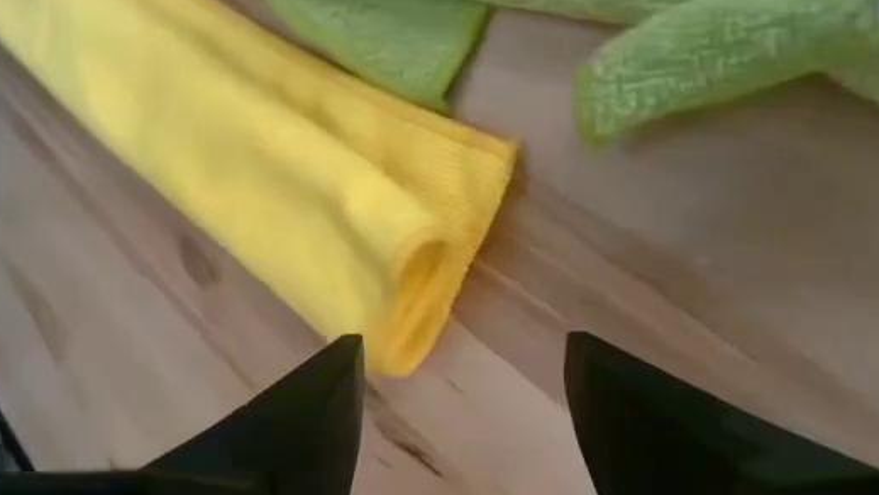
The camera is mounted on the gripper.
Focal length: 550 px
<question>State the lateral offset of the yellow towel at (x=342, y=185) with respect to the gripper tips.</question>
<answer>3.3 cm left</answer>
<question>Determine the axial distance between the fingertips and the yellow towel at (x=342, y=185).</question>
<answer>7.1 cm</answer>
